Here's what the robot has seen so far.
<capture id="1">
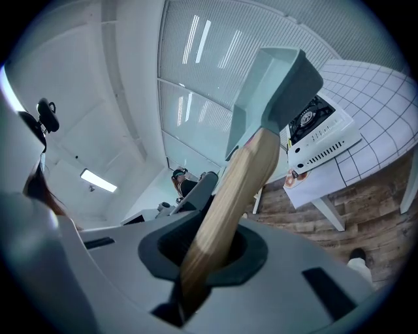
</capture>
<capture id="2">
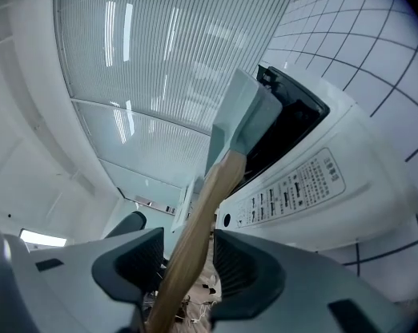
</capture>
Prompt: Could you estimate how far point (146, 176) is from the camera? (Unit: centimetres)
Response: About 170.0 cm.

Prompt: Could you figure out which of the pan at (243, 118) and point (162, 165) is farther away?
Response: Point (162, 165).

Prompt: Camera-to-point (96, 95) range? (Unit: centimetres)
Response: About 72.4 cm.

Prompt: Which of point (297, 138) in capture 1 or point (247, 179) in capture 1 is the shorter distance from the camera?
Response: Point (247, 179) in capture 1.

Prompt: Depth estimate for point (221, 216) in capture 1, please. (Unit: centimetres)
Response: About 6.2 cm.

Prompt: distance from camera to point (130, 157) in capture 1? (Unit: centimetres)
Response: About 276.1 cm.

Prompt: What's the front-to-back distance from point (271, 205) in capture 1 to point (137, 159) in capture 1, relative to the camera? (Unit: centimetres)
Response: About 200.1 cm.

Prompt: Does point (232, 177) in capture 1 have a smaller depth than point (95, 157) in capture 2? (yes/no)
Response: Yes.

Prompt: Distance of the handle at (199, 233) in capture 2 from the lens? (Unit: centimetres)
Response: About 8.9 cm.

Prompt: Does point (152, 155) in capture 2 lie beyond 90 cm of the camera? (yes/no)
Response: Yes.

